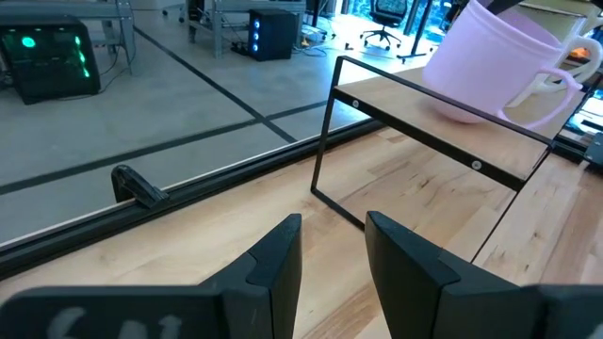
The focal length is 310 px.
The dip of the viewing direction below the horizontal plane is 35 deg.
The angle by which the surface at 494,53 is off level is 85 deg.
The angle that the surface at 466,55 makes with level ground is 87 deg.
